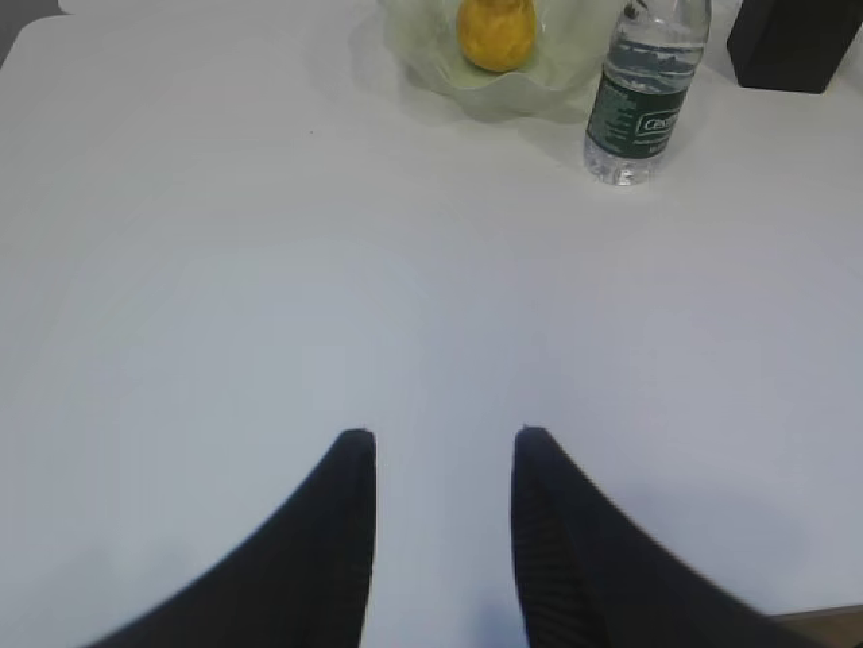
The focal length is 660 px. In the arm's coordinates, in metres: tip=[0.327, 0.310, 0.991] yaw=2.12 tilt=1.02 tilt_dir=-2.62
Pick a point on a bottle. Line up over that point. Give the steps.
Bottle: at (661, 34)
Going straight down, the gripper lands: below the picture
Error right in the picture ≈ 0.141 m
Error up in the picture ≈ 0.334 m
Picture right, in the arm's axes = (cos(yaw), sin(yaw)) = (cos(2.12), sin(2.12)) = (-0.522, 0.853)
Picture up, in the arm's axes = (-sin(yaw), cos(yaw)) = (-0.853, -0.522)
Move = error right * picture right + error up * picture up = 0.141 * (-0.522, 0.853) + 0.334 * (-0.853, -0.522) = (-0.359, -0.054) m
Goal = tip + move = (0.327, 0.310) + (-0.359, -0.054) = (-0.032, 0.256) m
Length of the move = sqrt((-0.359)^2 + (-0.054)^2) = 0.363 m
Lined up before moving (within 0.02 m)? 0.363 >= 0.02, so no
